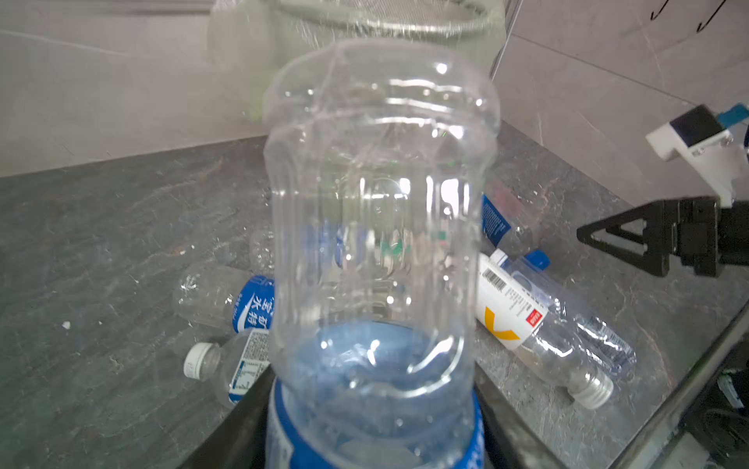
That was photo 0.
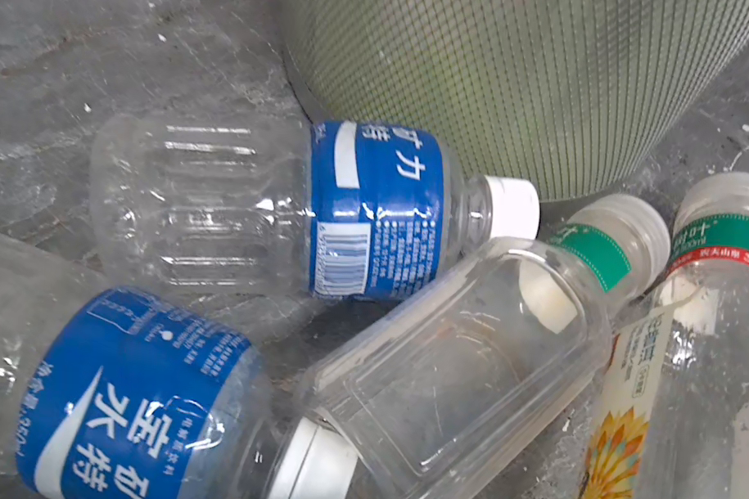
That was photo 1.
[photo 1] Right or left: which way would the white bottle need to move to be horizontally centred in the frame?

Right.

